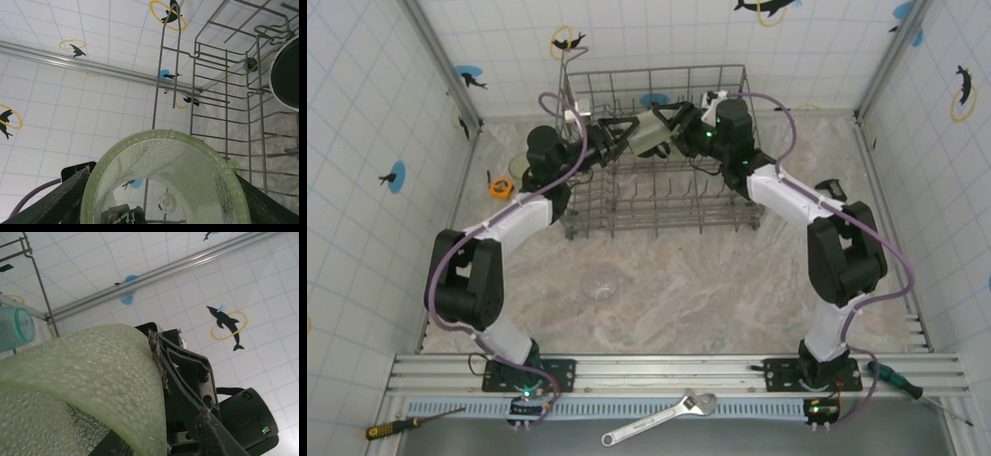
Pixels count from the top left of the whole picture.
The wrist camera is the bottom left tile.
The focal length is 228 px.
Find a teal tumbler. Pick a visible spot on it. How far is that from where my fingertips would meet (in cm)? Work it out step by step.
Where the fingertips would meet: at (167, 425), depth: about 9.6 cm
Teal tumbler: at (2, 328), depth: about 30.5 cm
Ahead = object depth - fingertip depth = 30.5 - 9.6 = 20.9 cm
Right of the fingertips: about -22.0 cm
Down from the fingertips: about -5.8 cm
Straight-line distance = sqrt(ahead^2 + right^2 + down^2) = sqrt(20.9^2 + (-22.0)^2 + (-5.8)^2) = 30.9 cm
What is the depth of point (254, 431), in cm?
23.0
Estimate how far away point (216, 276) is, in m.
0.795
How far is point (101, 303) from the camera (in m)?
0.798
